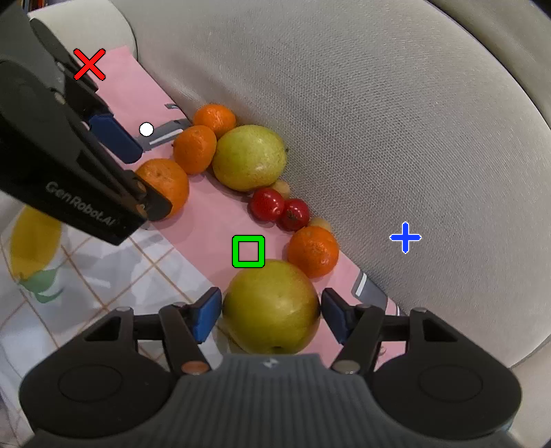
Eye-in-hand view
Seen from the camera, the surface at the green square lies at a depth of 20 cm.
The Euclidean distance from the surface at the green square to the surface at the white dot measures 15 cm.
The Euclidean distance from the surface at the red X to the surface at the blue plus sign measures 43 cm.
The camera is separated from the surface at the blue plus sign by 21 cm.
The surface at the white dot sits 21 cm from the camera.
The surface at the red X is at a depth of 21 cm.
